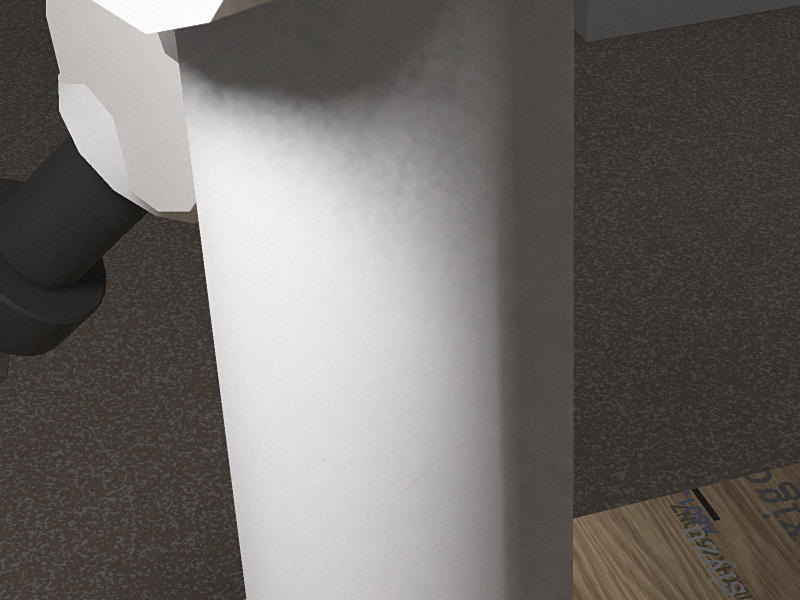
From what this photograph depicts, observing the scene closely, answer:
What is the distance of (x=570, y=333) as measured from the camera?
1.302ft

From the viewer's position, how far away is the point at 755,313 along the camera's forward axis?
7.814 feet

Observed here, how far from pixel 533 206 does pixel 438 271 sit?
0.079ft

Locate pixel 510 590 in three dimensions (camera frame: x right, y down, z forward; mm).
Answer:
(25, 65, 402)

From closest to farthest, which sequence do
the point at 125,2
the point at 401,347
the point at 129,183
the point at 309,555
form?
the point at 125,2
the point at 401,347
the point at 309,555
the point at 129,183

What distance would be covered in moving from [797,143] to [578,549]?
77.67 inches

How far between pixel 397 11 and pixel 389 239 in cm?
4.7

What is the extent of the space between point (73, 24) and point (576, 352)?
1.73 m

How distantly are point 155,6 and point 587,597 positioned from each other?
0.59 m

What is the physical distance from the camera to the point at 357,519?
0.38 metres

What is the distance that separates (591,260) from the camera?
249.4cm

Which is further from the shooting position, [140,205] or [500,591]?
[140,205]

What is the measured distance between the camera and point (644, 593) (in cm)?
86.0

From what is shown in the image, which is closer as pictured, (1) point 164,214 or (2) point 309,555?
(2) point 309,555

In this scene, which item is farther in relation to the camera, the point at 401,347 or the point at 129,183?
the point at 129,183

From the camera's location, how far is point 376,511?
0.38m

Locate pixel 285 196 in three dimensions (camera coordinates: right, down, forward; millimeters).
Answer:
(-22, -20, 345)

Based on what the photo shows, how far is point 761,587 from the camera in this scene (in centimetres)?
86.2

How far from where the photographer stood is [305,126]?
333 millimetres

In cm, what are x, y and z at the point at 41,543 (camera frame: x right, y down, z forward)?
(-40.6, 27.6, 203.3)

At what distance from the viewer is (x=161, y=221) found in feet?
8.53

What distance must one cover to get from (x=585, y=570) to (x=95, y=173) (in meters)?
0.34

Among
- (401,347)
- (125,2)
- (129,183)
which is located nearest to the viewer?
(125,2)
